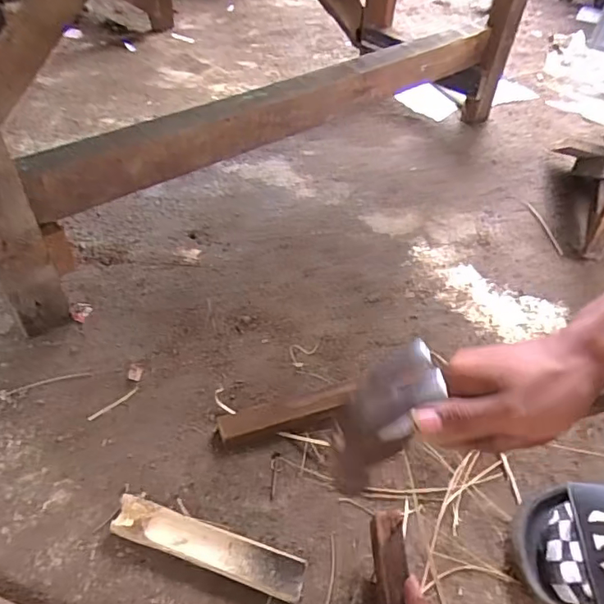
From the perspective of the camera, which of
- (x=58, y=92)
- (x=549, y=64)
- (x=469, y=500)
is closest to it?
(x=469, y=500)

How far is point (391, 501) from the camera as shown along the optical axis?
20.19 inches

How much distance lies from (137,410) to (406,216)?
507mm

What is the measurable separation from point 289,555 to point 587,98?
1.220m

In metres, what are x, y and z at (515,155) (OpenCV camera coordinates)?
(0.408, -0.279, 0.990)

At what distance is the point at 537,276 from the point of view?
75.0 cm

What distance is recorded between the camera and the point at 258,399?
0.585 meters

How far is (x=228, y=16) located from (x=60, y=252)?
0.992 metres

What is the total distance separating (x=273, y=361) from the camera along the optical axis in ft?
2.040

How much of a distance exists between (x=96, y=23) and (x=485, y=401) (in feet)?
4.395

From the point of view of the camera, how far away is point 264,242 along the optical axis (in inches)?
30.14

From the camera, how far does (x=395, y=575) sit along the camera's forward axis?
0.407 metres

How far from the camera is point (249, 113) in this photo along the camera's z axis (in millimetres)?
663

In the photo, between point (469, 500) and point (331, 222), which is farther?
point (331, 222)

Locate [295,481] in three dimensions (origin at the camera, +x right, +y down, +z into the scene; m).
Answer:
(-0.007, 0.180, 0.518)

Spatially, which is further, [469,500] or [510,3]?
[510,3]

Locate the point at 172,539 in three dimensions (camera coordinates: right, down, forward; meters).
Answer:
(-0.115, 0.211, 0.460)

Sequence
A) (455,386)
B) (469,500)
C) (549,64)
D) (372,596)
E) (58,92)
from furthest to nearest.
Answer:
(549,64) → (58,92) → (469,500) → (372,596) → (455,386)

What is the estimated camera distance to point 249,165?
2.896ft

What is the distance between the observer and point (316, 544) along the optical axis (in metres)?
0.476

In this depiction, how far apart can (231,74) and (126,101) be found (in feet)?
0.773

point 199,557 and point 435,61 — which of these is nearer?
point 199,557

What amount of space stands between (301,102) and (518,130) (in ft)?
1.910
